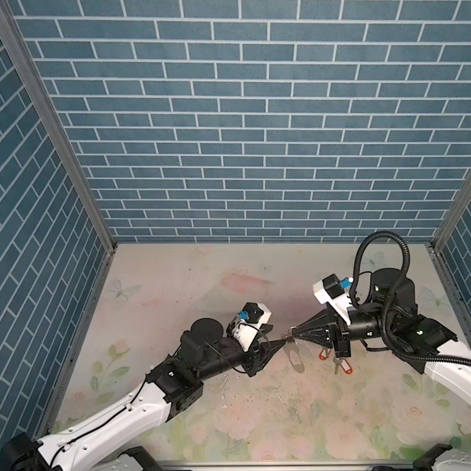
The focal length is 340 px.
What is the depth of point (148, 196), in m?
1.11
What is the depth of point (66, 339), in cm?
99.9
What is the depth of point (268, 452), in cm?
80.6
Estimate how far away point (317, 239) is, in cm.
127.1
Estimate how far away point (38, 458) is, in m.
0.44
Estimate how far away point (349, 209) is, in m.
1.16
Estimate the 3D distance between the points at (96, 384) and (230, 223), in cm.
64.4
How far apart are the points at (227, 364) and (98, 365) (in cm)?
48.5
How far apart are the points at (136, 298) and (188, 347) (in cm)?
58.5
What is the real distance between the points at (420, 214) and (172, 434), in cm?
102.6
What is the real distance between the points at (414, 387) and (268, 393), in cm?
38.5
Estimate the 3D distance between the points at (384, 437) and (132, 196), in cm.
99.8
